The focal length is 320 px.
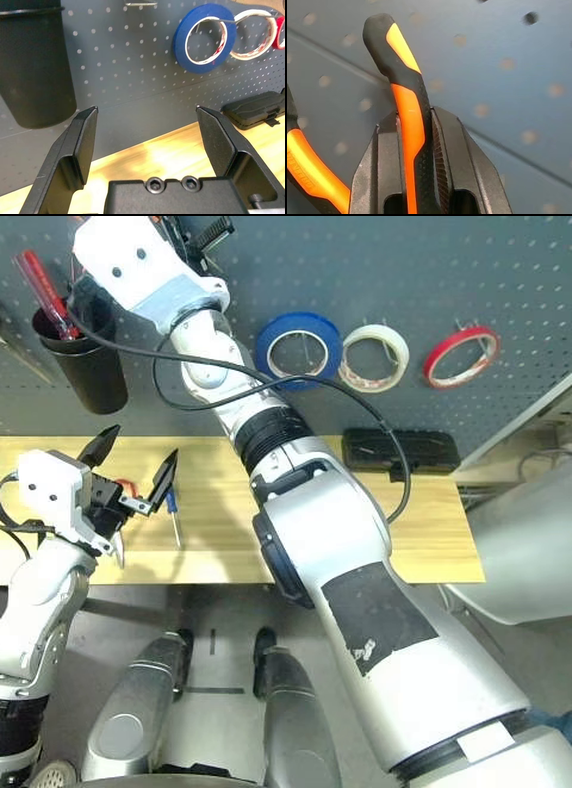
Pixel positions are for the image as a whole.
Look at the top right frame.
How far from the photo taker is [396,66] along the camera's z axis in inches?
4.60

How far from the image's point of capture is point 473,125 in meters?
0.16

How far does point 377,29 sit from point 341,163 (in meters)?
0.08

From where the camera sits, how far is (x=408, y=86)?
11.7 cm

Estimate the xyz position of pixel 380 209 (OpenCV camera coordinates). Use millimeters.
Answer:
(-13, 26, 79)

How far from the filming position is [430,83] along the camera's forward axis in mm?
164

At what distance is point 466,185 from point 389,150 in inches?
1.07

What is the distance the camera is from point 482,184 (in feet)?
0.28

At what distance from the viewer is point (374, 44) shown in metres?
0.12

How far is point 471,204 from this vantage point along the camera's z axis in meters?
0.08

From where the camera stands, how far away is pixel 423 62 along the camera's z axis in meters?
0.17

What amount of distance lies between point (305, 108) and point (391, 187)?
9.8 centimetres

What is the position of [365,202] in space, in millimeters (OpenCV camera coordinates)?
(-17, 25, 81)

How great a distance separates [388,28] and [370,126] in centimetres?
5.9
